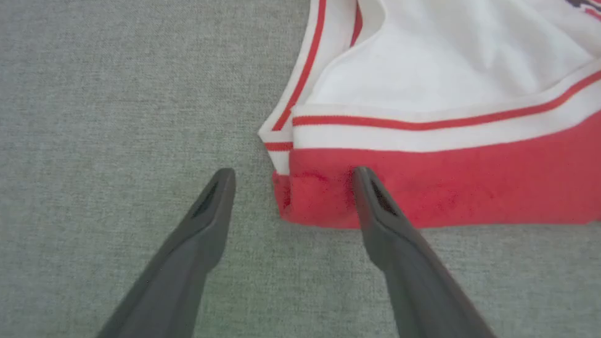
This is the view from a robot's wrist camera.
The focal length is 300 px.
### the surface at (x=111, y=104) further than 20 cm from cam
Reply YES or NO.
NO

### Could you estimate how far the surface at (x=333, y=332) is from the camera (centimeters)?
The camera is 11.8 cm from the surface at (x=333, y=332).

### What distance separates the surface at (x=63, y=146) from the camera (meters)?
Roughly 0.131 m.

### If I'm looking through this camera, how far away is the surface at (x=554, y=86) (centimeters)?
That's 13.0 cm.

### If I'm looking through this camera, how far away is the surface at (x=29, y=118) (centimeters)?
It's about 13.4 cm away.

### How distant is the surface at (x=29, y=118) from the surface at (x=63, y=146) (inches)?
Roughly 1.0 in in a straight line.

